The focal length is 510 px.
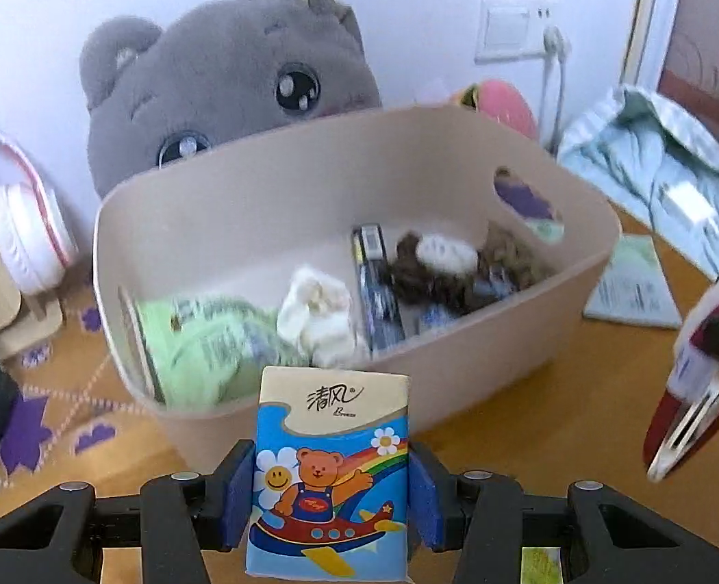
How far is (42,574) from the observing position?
0.057 metres

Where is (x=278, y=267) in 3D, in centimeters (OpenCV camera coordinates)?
(-6.2, -1.9, 39.7)

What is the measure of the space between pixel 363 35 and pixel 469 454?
372 mm

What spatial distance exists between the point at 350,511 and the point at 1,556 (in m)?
0.081

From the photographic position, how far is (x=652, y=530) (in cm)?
7.5

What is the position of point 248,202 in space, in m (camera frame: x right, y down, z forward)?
(-0.078, -0.064, 0.359)

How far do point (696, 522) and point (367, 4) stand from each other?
1.603 feet

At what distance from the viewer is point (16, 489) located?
10.68 inches

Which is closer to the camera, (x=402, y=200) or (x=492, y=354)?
(x=492, y=354)

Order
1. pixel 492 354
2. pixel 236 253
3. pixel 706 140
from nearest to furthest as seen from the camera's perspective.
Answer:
pixel 492 354 → pixel 236 253 → pixel 706 140

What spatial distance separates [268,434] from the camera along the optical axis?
0.125m

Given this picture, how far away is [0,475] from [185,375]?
17.5 cm

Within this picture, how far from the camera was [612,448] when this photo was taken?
30.7 cm

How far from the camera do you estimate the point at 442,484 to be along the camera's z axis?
0.102 meters

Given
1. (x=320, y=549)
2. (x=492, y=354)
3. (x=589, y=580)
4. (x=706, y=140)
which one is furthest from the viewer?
(x=706, y=140)

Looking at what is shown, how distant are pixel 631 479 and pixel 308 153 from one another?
31.4 centimetres

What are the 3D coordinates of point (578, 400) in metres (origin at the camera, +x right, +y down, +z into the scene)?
(0.154, 0.072, 0.335)

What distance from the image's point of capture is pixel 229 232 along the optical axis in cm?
36.4

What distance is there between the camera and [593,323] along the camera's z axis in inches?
15.22

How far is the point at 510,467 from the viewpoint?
0.298m

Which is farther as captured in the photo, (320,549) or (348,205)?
(348,205)

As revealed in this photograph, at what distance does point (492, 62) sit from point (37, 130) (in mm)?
493

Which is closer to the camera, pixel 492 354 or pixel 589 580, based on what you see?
pixel 589 580
